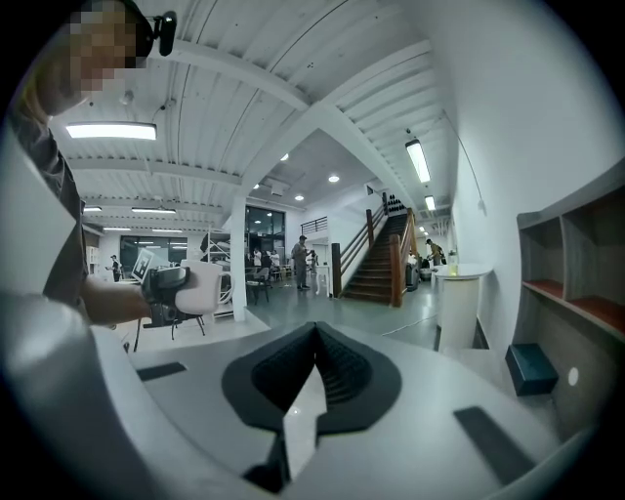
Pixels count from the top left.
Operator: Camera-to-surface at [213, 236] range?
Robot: The surface at [213, 236] sits 9.1 ft from the camera.
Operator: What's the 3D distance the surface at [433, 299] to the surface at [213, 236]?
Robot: The straight-line distance between the surface at [433, 299] and the surface at [213, 236] is 15.6 ft.
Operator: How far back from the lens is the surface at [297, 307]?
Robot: The estimated depth of the surface at [297, 307] from the camera is 9.1 ft.
